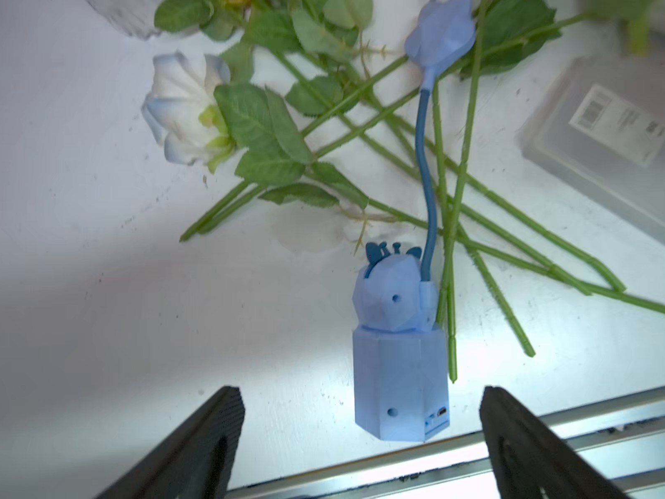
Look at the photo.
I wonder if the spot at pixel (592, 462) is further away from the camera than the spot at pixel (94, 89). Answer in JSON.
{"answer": false}
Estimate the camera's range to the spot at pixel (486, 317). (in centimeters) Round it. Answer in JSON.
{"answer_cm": 20}
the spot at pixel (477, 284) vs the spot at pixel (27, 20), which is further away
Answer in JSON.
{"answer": "spot at pixel (27, 20)"}
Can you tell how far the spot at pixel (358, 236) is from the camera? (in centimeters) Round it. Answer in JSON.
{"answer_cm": 22}
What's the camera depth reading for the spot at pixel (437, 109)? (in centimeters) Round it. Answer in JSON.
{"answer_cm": 21}
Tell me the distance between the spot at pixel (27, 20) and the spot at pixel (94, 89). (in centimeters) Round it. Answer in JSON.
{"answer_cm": 11}
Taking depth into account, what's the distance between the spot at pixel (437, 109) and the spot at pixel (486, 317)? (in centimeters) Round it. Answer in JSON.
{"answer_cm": 15}
